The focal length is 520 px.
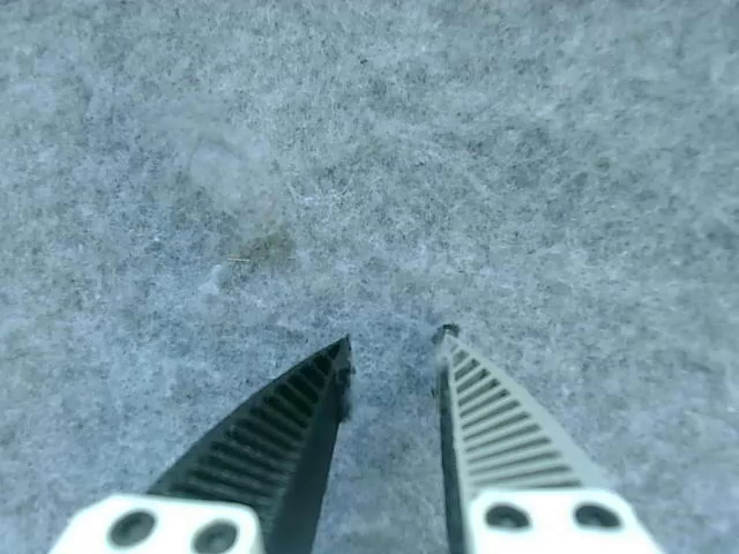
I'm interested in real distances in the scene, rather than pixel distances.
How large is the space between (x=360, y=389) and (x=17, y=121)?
5.25 inches

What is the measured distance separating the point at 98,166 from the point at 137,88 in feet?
0.084

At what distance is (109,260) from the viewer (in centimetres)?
15.0

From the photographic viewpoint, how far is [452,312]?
5.10 inches

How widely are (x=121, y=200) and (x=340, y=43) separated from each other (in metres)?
0.076

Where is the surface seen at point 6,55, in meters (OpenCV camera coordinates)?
(-0.114, -0.069, 0.163)

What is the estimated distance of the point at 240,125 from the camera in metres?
0.144

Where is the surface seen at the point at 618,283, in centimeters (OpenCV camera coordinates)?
(5.8, 0.2, 12.2)

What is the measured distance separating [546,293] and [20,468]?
154 mm

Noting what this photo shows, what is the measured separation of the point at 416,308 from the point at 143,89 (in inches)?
3.98

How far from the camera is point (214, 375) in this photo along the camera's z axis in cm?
14.0

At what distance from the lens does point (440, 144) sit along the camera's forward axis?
13.3 cm

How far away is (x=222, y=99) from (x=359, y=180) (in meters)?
0.046

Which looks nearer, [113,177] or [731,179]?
[731,179]

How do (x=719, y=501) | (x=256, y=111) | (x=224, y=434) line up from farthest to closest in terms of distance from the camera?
(x=256, y=111) > (x=719, y=501) > (x=224, y=434)

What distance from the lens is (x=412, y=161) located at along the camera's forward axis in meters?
0.134

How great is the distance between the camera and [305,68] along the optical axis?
5.58 inches

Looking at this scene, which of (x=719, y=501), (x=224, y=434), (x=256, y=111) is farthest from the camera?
(x=256, y=111)

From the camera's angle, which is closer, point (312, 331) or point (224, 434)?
point (224, 434)

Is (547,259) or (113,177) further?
(113,177)

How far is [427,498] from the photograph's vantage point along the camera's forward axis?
0.128m

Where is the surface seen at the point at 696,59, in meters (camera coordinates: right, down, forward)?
(0.077, -0.051, 0.122)

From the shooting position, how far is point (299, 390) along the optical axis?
0.360 feet
